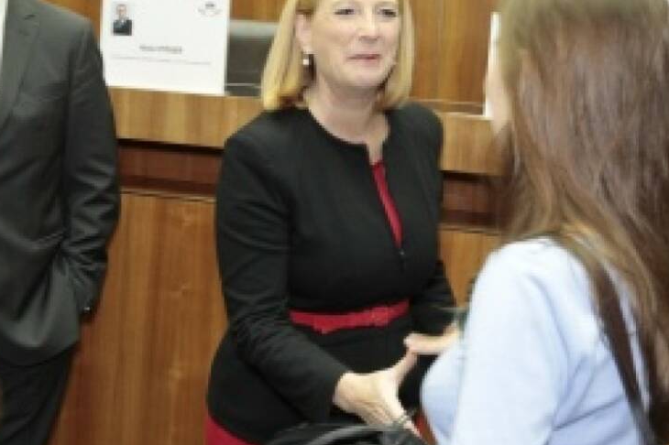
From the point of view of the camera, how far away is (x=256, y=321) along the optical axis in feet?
6.62

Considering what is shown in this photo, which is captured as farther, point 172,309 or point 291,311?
point 172,309

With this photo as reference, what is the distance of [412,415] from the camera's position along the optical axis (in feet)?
5.85

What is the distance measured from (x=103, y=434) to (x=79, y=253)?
628mm

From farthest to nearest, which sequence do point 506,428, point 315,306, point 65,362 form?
point 65,362 > point 315,306 > point 506,428

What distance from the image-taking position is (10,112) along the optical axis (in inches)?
92.9

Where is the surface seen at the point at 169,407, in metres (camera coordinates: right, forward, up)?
(-0.36, 2.91, -0.41)

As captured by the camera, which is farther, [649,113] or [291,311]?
[291,311]

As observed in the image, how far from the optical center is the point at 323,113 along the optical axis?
2111 millimetres

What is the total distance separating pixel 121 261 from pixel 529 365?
6.09 ft

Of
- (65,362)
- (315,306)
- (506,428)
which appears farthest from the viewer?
(65,362)

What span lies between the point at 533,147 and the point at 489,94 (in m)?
0.11

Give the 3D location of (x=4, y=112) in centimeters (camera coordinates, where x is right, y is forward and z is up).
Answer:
(-60, 236, 20)

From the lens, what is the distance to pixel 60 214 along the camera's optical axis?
8.19ft

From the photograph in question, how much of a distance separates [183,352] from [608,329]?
5.91 feet

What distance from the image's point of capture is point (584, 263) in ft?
3.89

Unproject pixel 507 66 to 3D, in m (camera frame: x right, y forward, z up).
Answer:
(0.16, 1.26, 0.15)

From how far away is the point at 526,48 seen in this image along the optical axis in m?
1.25

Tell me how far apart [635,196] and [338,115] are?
93 cm

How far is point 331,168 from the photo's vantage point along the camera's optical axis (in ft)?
6.78

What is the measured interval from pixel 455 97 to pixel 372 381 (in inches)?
68.4

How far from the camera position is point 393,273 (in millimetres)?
2069

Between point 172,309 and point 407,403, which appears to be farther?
point 172,309
